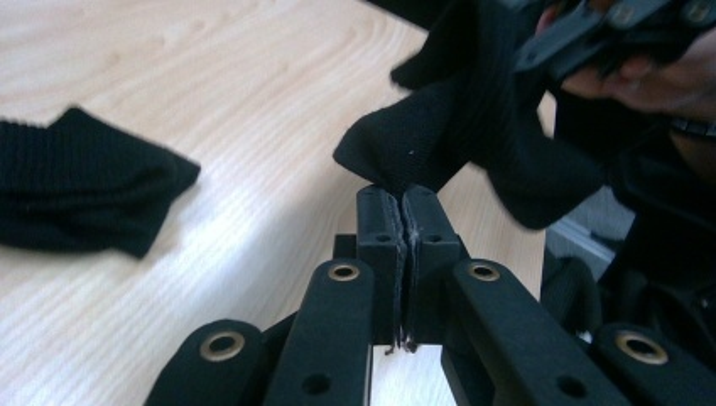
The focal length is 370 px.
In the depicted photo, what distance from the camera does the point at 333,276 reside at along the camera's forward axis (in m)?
0.07

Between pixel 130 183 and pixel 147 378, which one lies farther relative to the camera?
pixel 130 183

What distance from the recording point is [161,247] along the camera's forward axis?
187mm

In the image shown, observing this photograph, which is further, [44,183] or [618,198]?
[618,198]

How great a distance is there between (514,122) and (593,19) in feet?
0.15

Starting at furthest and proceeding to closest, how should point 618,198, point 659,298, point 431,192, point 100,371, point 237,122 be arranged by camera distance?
point 618,198
point 659,298
point 237,122
point 100,371
point 431,192

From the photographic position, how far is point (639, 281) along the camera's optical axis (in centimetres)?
31.3

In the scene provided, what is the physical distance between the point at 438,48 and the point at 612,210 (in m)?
1.40

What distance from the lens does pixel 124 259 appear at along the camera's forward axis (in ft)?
0.58

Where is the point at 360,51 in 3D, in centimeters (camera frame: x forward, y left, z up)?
(39.4, -0.2, 16.3)

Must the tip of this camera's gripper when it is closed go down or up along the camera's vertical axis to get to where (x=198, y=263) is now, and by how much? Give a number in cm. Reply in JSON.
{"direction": "down", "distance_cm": 2.3}

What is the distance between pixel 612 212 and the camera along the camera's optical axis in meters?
1.24

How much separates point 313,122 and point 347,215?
94mm

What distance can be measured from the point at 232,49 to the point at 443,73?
0.26m

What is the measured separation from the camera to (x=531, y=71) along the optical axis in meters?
0.12

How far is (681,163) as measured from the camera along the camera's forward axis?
1.199 feet

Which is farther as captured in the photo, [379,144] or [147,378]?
[147,378]

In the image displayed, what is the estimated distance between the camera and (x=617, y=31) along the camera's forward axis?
0.12 m

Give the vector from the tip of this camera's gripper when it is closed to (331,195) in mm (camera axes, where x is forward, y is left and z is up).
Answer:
(131, 27, 13)

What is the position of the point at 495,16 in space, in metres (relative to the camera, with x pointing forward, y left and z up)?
(0.105, -0.040, 0.054)

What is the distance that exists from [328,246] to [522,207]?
0.11 meters

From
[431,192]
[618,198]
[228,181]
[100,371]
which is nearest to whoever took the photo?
[431,192]

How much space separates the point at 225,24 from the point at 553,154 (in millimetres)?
335

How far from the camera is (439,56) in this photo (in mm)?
126

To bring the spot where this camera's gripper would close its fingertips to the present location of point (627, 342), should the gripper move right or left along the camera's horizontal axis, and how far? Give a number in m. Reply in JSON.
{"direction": "right", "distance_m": 0.033}

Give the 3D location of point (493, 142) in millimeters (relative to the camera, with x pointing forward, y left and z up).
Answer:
(122, -45, 20)

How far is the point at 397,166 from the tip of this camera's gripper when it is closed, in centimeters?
2.0
